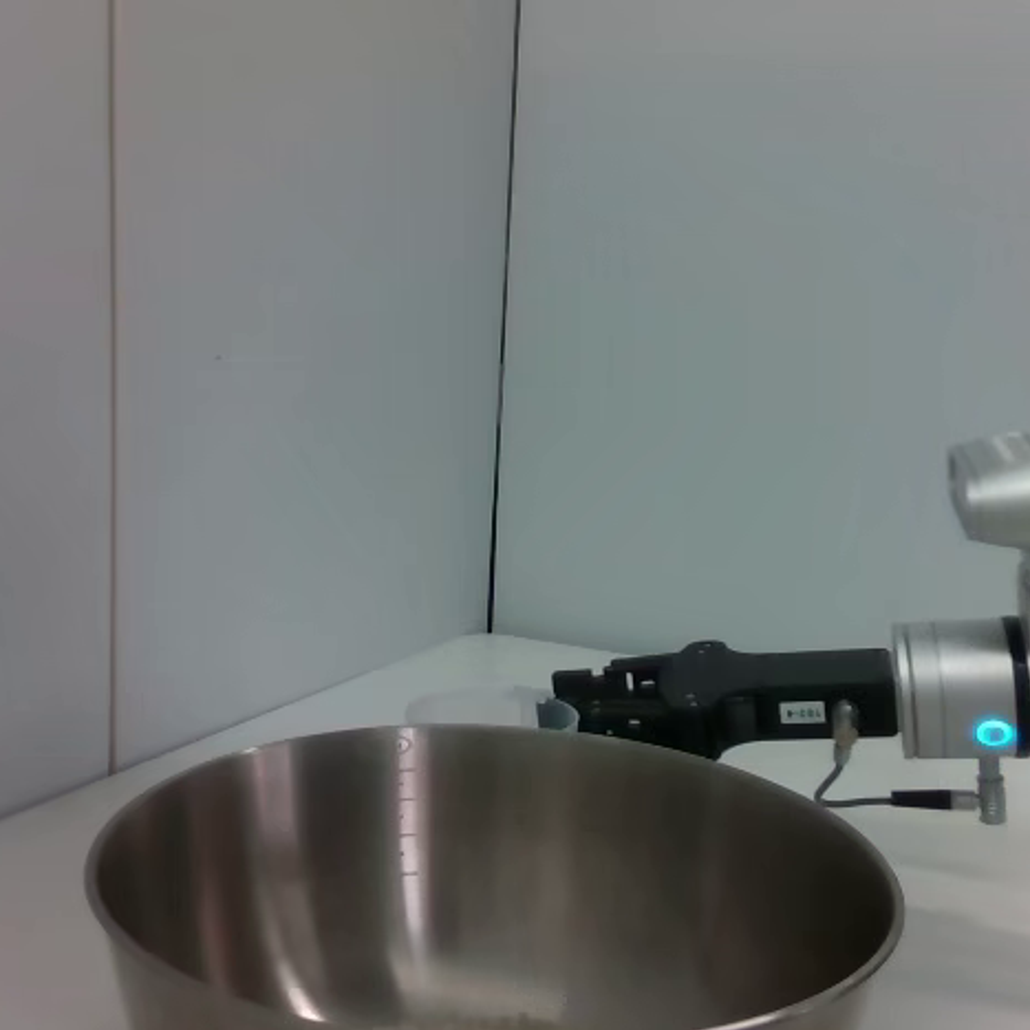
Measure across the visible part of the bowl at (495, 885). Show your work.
Physical size ≈ 21.6 cm
Edges: (87, 892), (900, 892)
Size in the image = 900 - 87 = 813 px
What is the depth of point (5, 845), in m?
0.579
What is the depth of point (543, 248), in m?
1.026
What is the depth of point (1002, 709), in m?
0.521
